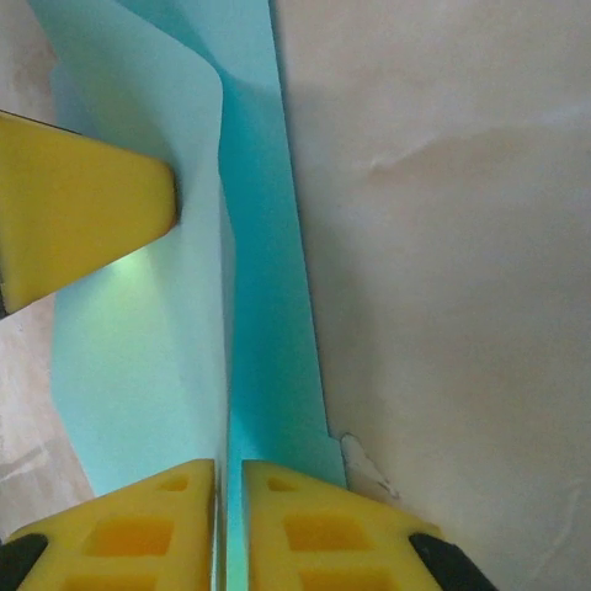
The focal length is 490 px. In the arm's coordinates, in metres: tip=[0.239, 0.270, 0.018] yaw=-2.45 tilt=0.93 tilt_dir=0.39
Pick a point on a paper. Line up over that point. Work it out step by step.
Paper: at (165, 369)
Going straight down, the gripper lands at: (262, 469)
Error right in the image ≈ -0.034 m
Error up in the image ≈ 0.012 m
Image right, in the arm's axes = (cos(yaw), sin(yaw)) = (cos(-2.45), sin(-2.45)) = (-0.770, -0.638)
Image up, in the arm's axes = (-sin(yaw), cos(yaw)) = (0.638, -0.770)
Move = error right · image right + error up · image up = -0.034 · (-0.770, -0.638) + 0.012 · (0.638, -0.770) = (0.034, 0.012) m
Target = tip + move = (0.239, 0.270) + (0.034, 0.012) = (0.273, 0.282) m
Distance to move = √(0.034² + 0.012²) = 0.036 m
Lined up before moving (within 0.02 m)? 0.036 ≥ 0.02, so no
